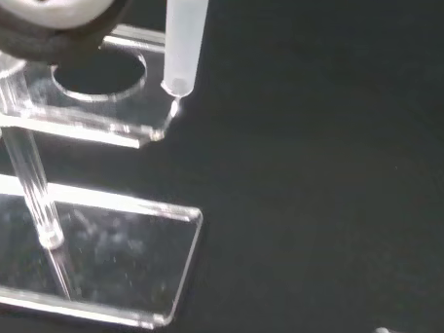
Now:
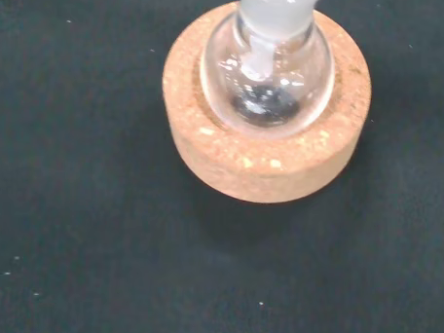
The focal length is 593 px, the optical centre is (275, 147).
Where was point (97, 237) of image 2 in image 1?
out of view
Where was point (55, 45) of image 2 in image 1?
out of view
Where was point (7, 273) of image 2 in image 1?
out of view
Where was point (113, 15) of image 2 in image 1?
out of view
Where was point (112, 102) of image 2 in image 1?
out of view
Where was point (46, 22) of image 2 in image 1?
out of view
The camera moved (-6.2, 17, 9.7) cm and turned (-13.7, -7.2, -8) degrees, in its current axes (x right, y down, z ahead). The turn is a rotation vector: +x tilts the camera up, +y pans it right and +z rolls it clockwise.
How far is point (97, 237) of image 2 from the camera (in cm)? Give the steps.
In image 1: out of view, so can't triangulate
Depth by eye ≈ 22.1 cm
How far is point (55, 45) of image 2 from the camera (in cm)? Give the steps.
In image 1: out of view, so can't triangulate
Depth by eye ≈ 25.8 cm
